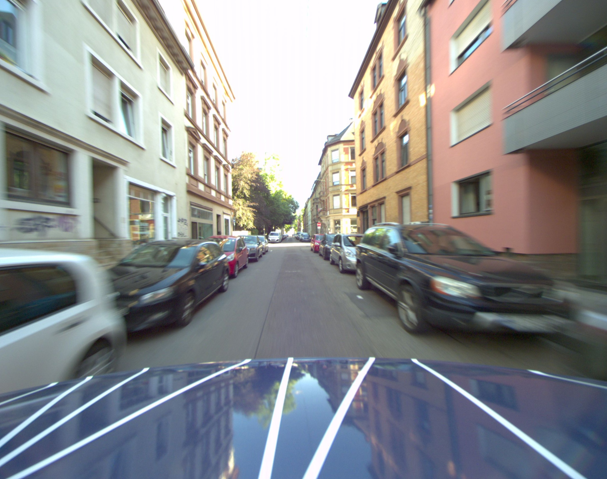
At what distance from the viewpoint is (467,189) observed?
976cm

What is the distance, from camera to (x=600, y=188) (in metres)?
6.41

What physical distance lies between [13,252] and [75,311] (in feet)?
15.3

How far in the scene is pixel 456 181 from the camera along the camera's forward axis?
363 inches

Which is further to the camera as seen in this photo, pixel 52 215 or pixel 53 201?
pixel 53 201

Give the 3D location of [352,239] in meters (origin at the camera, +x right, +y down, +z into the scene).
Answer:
(1.99, 0.02, 9.98)

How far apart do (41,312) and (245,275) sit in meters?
8.11

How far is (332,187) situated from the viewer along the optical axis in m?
37.3

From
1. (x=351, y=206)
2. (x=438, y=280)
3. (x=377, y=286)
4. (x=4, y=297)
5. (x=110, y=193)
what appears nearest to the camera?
(x=4, y=297)

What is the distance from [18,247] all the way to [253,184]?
34.1 m

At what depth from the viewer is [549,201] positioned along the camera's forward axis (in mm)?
6519

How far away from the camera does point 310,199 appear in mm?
75351

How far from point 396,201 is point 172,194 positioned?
12.3 m

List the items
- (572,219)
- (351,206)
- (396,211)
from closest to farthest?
1. (572,219)
2. (396,211)
3. (351,206)

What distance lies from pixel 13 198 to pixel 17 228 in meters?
0.92

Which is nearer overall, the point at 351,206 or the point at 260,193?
the point at 351,206

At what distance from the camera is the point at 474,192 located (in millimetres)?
9446

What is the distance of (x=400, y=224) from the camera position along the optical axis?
14049 millimetres

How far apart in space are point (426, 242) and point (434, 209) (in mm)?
6925

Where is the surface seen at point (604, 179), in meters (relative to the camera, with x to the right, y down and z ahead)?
(7.48, -1.49, 6.38)

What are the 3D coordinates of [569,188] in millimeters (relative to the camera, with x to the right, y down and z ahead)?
(6780, -1320, 6524)

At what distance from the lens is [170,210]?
37.7 feet

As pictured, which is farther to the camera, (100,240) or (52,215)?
(100,240)
